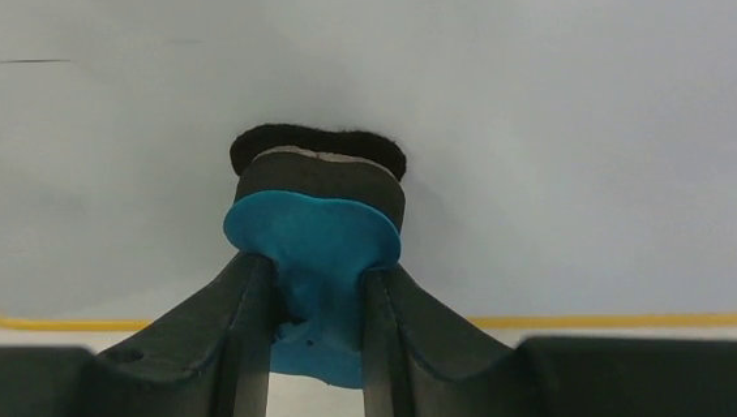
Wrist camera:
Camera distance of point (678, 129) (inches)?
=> Around 7.7 in
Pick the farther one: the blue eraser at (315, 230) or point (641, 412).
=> The blue eraser at (315, 230)
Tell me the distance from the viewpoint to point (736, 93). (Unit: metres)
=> Around 0.194 m
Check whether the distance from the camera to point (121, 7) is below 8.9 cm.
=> No
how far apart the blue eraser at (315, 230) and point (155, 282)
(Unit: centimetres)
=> Around 11.6 cm
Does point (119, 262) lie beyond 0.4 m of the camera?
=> No
